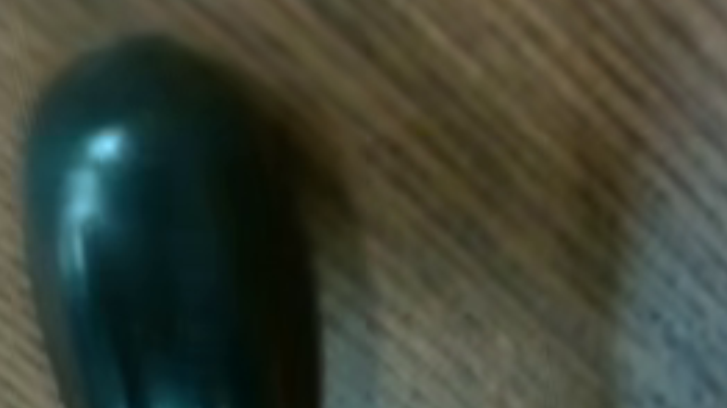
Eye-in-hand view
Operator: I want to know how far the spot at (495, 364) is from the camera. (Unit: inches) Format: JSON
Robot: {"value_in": 3.6}
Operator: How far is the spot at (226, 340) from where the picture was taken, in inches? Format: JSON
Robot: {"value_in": 2.9}
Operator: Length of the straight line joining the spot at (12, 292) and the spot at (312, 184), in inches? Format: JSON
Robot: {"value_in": 1.2}
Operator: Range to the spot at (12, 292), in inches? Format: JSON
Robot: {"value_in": 3.2}
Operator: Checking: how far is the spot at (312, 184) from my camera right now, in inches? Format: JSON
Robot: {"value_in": 3.3}
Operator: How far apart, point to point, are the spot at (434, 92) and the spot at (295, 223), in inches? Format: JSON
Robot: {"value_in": 0.6}
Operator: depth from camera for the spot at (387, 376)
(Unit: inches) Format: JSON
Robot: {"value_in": 3.6}
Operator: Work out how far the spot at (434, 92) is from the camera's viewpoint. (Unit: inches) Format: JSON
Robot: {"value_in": 3.2}
